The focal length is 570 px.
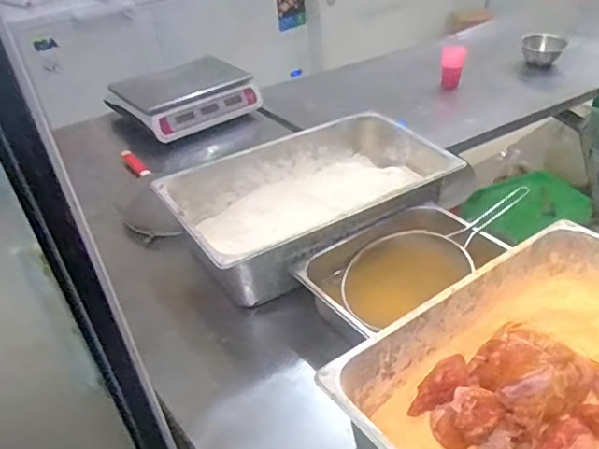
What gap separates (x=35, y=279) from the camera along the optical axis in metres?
0.626

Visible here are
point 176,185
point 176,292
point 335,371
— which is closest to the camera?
point 335,371

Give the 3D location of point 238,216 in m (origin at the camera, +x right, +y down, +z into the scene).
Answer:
(-0.130, -0.015, 1.304)

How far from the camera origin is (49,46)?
7.770ft

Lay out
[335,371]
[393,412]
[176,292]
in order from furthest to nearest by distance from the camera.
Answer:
[176,292], [393,412], [335,371]

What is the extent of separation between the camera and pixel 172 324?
139.3 cm

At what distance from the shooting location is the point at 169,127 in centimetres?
150.7

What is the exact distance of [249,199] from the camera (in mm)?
1301

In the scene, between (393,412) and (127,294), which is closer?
(393,412)

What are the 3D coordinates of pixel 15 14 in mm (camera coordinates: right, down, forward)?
(-942, -701, 2107)

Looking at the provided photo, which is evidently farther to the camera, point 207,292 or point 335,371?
point 207,292

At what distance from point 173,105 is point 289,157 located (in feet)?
1.351

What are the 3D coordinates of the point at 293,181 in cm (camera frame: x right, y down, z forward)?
(-0.7, -9.6, 132.7)

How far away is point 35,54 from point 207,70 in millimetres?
915

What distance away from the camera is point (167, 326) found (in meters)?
1.389

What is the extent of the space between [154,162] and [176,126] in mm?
167

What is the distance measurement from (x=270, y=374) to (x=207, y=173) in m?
0.507

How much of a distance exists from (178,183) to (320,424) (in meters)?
0.604

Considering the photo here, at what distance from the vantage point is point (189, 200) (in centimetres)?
123.1

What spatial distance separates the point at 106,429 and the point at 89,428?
21 millimetres

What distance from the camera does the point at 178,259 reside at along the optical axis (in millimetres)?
1321

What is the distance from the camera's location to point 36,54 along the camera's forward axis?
2300mm

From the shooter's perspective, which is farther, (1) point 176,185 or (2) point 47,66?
(2) point 47,66
